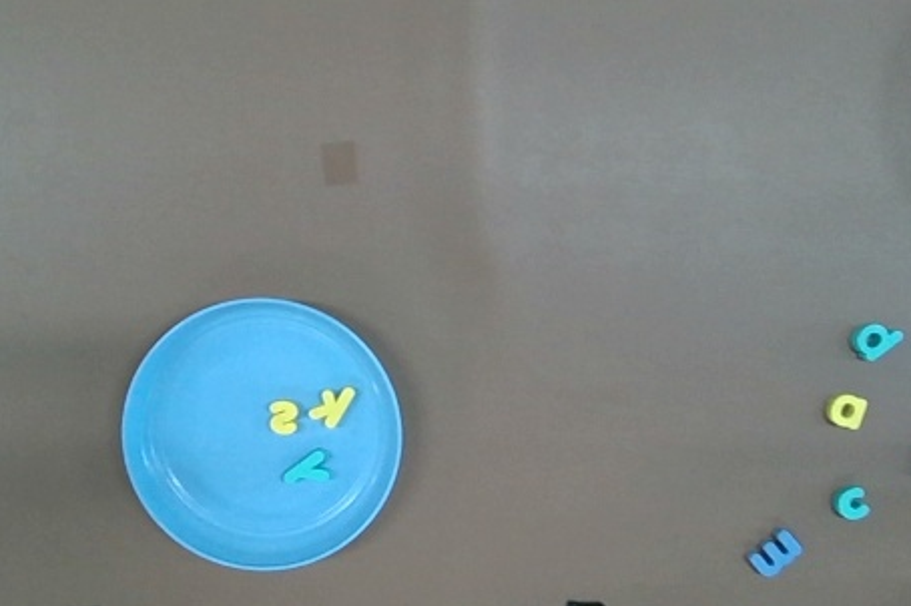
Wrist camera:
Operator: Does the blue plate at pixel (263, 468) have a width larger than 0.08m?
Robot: Yes.
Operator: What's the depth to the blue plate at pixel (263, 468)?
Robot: 57.2cm.
